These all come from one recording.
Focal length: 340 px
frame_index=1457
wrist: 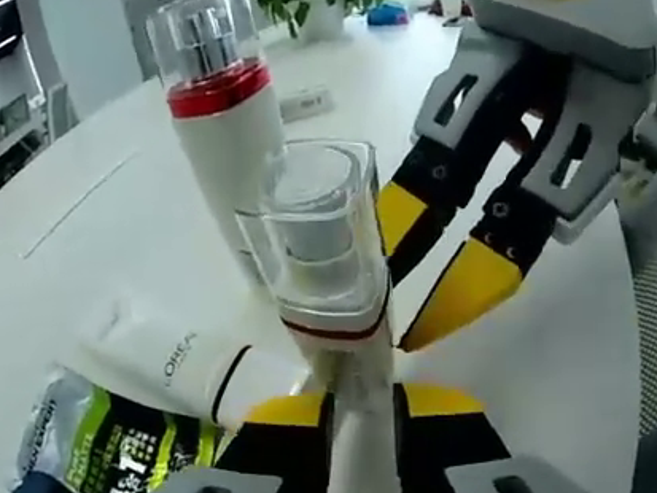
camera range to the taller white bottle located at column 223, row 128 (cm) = 12
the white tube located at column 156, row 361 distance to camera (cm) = 15
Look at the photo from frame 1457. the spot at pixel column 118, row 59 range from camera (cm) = 210
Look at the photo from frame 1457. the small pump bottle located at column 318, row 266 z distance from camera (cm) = 7
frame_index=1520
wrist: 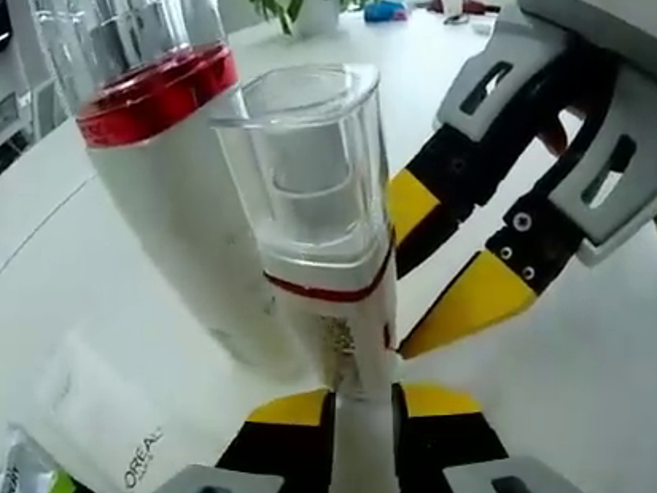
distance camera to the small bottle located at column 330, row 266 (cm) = 7
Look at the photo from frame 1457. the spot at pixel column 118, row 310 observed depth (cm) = 21
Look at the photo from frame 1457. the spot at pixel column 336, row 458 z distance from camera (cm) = 13
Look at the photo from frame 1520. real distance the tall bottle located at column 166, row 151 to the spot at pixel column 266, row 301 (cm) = 6
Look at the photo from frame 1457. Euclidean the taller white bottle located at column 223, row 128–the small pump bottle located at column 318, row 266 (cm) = 8
